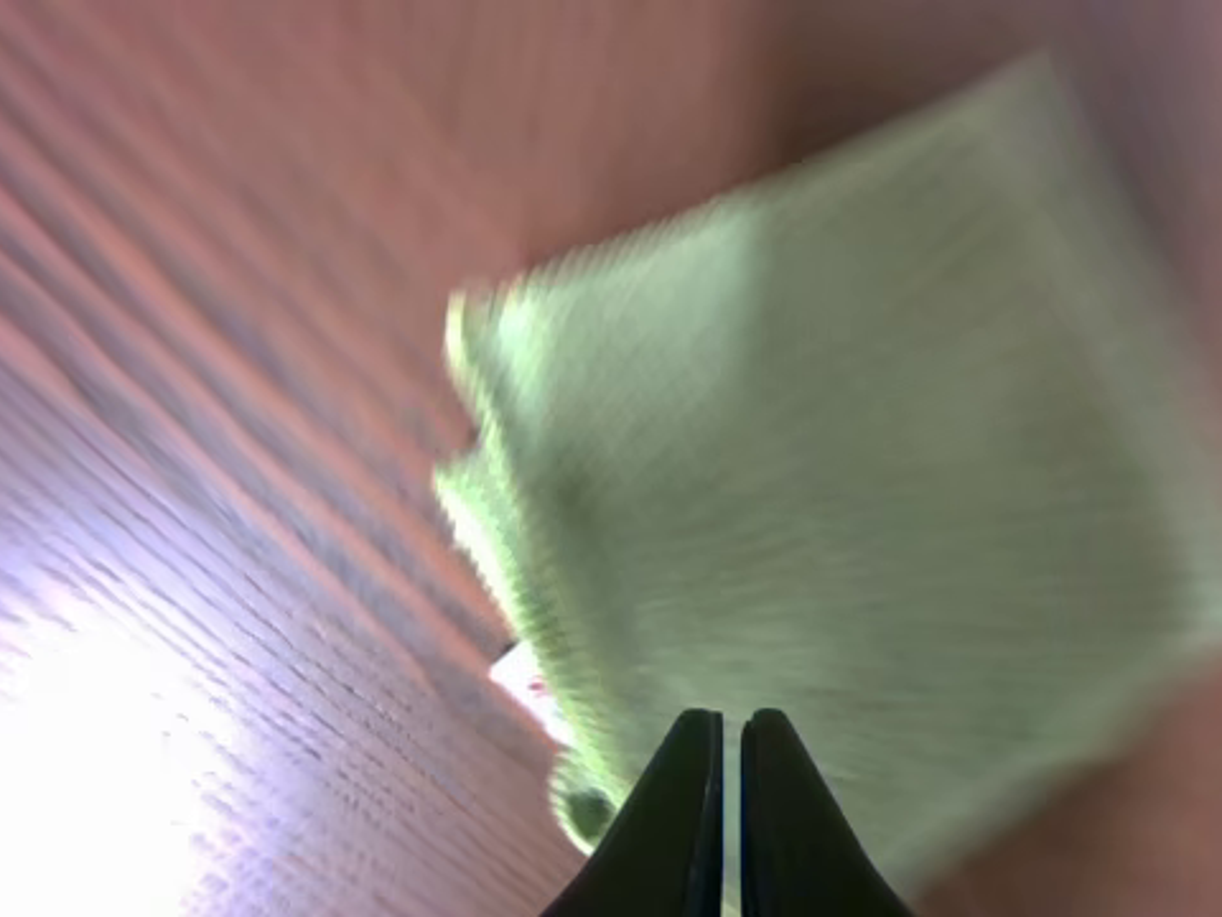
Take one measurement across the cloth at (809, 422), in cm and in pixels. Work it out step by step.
Actual size ≈ 16.8 cm
Opposite edges: (717, 200), (979, 833)
Size in pixels = √((979 - 717)² + (833 - 200)²) = 685 px
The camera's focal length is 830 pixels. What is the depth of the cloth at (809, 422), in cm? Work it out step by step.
Distance from the camera = focal length × actual size / size in pixels = 830 × 16.8 / 685 = 20.4 cm
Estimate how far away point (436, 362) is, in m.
0.163
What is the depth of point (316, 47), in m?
0.153
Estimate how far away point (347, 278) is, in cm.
15.7
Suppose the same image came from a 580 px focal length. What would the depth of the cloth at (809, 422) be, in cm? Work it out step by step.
Distance from the camera = focal length × actual size / size in pixels = 580 × 16.8 / 685 = 14.2 cm
